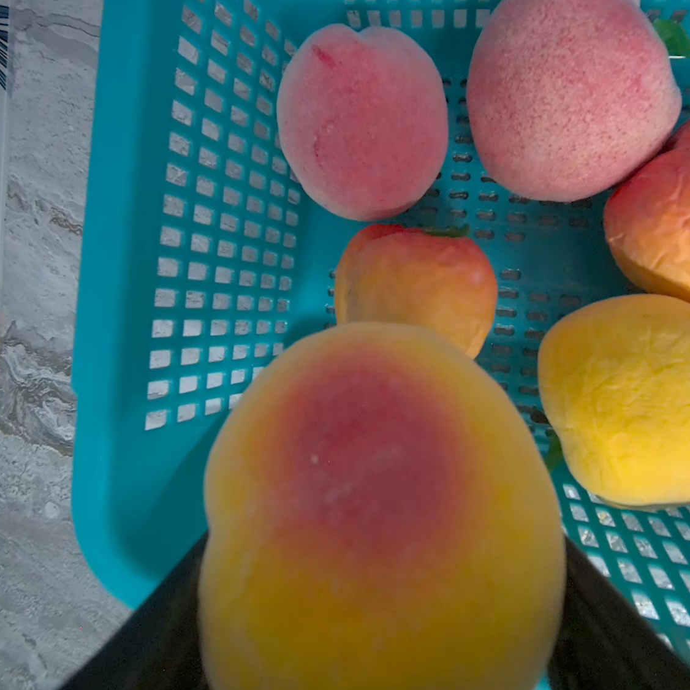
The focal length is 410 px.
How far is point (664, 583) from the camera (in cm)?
15.9
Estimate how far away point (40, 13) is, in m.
0.271
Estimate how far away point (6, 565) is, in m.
0.280
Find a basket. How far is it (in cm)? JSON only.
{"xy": [210, 247], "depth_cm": 17.6}
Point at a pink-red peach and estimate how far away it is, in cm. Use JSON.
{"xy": [361, 97], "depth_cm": 15.4}
